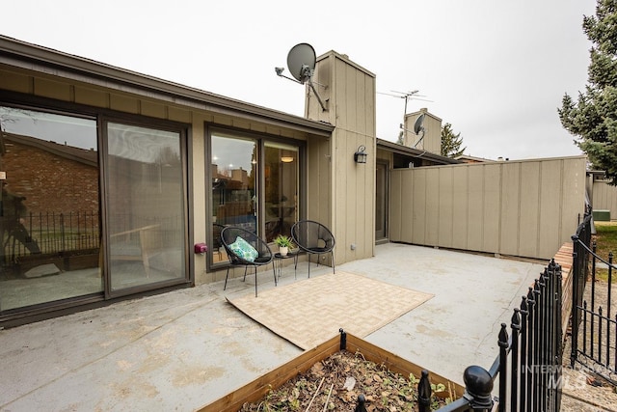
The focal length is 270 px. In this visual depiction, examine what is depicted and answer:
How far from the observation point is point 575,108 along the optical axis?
831 centimetres

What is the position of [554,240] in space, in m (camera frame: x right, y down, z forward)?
(4.49, 0.63, 4.84)

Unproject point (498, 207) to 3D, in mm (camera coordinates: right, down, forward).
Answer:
(3912, 40, 5449)

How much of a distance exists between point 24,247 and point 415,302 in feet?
13.8

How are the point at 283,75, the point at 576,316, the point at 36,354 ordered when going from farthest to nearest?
the point at 283,75, the point at 576,316, the point at 36,354

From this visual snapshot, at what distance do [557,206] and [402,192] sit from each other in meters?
2.95

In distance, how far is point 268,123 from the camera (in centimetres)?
389

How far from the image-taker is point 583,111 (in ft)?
26.2

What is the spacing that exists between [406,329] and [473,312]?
3.18 feet

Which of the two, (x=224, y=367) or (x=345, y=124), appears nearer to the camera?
(x=224, y=367)

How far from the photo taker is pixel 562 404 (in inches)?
81.4

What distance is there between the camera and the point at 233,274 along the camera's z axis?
4.11 m

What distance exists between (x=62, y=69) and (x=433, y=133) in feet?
34.1

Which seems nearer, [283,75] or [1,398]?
[1,398]

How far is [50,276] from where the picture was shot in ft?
9.21

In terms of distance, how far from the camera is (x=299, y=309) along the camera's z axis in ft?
9.53

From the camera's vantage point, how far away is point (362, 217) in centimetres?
528

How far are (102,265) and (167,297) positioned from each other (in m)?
0.80

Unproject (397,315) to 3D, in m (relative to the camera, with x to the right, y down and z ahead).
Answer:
(0.93, 1.13, 2.76)

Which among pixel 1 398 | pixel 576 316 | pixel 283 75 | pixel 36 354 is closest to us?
pixel 1 398

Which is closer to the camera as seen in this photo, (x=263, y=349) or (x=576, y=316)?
(x=263, y=349)

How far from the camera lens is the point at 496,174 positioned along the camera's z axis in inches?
215

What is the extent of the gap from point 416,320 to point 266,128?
3.52 meters
